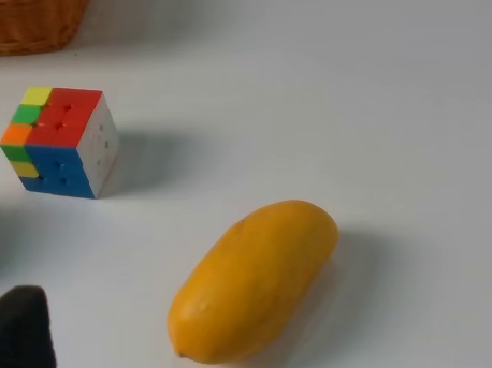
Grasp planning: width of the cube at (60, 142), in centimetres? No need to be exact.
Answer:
8 centimetres
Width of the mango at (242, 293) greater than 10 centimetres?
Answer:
no
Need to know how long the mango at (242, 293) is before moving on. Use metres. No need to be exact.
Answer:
0.11 metres
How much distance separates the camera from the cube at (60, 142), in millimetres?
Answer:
431 millimetres
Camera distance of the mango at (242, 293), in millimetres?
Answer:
340 millimetres
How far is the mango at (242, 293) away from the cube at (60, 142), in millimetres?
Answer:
171 millimetres
